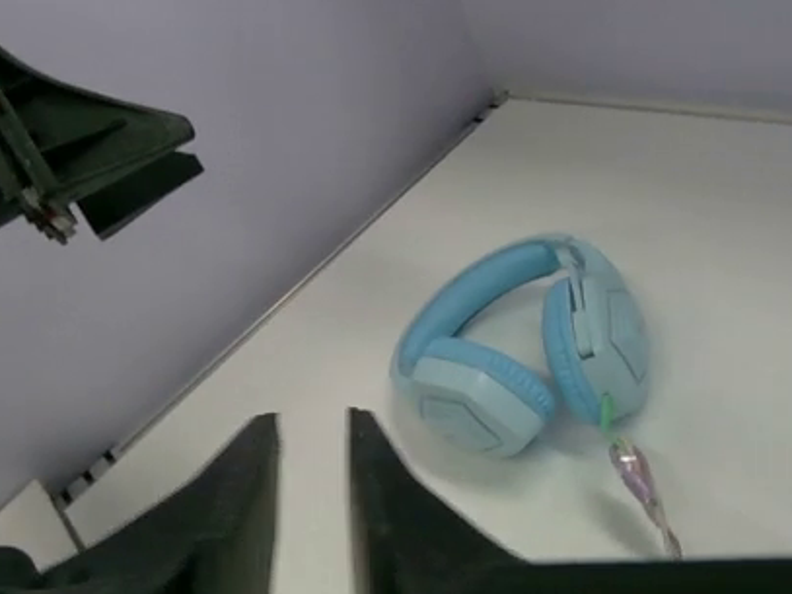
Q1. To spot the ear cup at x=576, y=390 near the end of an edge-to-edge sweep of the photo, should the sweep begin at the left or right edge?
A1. Left

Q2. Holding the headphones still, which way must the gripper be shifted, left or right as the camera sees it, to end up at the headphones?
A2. Right

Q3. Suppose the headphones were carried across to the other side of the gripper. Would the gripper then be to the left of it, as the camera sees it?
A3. No

